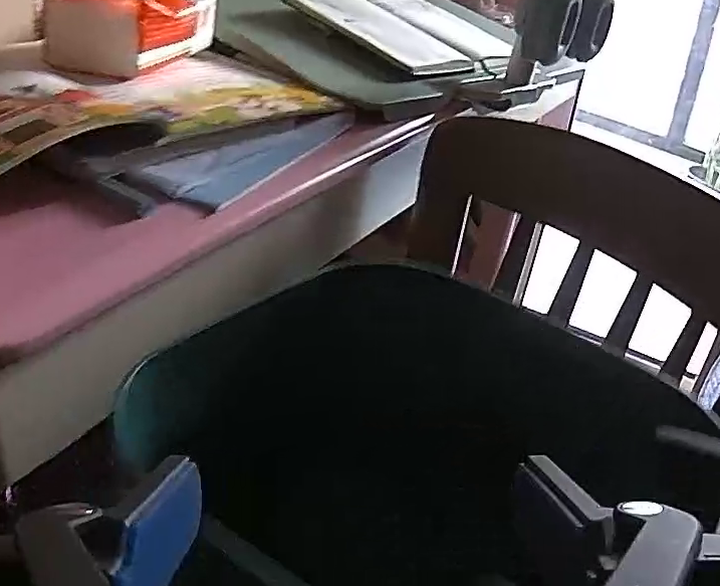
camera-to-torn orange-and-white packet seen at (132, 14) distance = 50 cm
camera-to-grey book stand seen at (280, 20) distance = 69 cm
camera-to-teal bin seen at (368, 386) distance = 41 cm
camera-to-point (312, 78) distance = 58 cm
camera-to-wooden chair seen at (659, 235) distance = 50 cm
